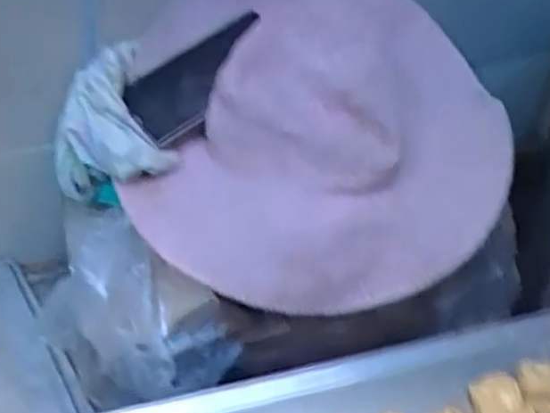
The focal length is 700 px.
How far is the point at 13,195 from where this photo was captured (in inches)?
28.49

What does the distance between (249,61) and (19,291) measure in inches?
14.44

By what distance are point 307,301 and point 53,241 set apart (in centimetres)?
33.7

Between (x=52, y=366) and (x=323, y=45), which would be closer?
(x=323, y=45)

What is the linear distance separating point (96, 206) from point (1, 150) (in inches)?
4.60

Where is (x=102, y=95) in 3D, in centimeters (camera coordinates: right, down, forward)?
(-15.2, -9.7, 61.4)

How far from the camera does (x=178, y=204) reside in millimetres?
589

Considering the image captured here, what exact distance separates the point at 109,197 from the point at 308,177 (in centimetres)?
20.2

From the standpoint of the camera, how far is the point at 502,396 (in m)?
0.43

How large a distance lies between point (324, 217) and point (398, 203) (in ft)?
0.20

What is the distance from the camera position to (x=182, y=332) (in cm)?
58.1

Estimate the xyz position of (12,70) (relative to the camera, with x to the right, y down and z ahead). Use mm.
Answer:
(-267, -139, 712)

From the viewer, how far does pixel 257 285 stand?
554 millimetres

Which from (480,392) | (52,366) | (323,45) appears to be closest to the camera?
(480,392)

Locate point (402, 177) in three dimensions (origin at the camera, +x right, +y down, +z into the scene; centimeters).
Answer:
(10.4, -2.3, 57.5)

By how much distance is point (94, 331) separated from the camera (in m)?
0.58

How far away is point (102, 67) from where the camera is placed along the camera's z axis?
1.990ft

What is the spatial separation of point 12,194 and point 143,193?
200mm

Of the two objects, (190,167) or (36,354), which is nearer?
(190,167)

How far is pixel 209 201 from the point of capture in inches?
23.00

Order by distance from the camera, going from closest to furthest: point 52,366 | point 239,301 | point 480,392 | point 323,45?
point 480,392, point 239,301, point 323,45, point 52,366

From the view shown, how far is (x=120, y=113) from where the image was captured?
0.61m
